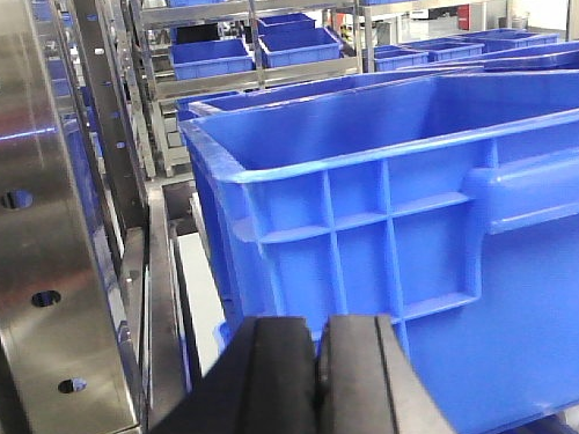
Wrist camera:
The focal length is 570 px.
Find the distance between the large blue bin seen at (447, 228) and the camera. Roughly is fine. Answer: Around 274 mm.
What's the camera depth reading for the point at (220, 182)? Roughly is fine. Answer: It's 264 mm away.
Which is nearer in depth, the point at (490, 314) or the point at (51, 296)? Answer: Closer: the point at (51, 296)
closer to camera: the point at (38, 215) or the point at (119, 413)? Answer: The point at (38, 215) is the nearer one.
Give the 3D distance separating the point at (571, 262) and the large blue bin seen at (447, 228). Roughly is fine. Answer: Roughly 78 mm in a straight line.
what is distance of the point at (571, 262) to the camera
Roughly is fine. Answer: I'd say 301 mm.
